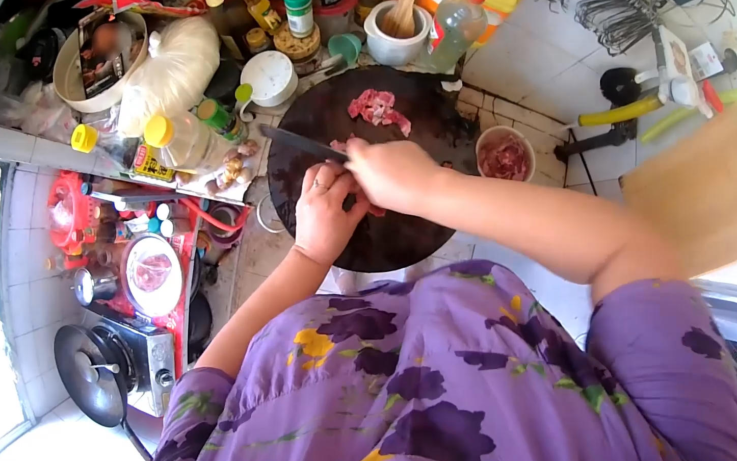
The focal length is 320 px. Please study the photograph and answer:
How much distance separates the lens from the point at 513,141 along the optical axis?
733 millimetres

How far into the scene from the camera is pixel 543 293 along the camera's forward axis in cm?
86.4

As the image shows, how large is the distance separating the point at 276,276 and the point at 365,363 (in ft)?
0.665

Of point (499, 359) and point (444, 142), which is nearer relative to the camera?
point (499, 359)

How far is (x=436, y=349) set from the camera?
0.670 feet

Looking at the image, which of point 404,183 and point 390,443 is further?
point 404,183

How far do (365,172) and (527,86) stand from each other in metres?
0.617

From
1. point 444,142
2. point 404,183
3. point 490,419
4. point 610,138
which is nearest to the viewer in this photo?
point 490,419

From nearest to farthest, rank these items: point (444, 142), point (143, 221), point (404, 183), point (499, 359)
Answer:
1. point (499, 359)
2. point (404, 183)
3. point (143, 221)
4. point (444, 142)

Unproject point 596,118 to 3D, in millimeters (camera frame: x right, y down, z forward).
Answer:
(370, -190, 391)

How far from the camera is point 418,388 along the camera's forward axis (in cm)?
19.0

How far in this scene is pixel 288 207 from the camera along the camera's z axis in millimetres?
448

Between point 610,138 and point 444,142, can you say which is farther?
point 444,142

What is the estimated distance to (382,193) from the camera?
355mm

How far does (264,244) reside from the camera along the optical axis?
4.325 ft

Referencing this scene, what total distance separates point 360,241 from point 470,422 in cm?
33.1

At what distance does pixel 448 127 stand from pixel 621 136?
51.9 centimetres

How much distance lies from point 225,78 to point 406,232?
356 mm

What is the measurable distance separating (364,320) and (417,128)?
2.744ft

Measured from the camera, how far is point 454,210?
31.6cm

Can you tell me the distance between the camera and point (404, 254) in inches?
18.21

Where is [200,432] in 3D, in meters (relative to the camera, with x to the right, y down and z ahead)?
(-0.131, 0.151, 0.177)

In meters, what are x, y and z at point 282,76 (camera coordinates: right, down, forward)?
(-0.124, -0.218, 0.394)
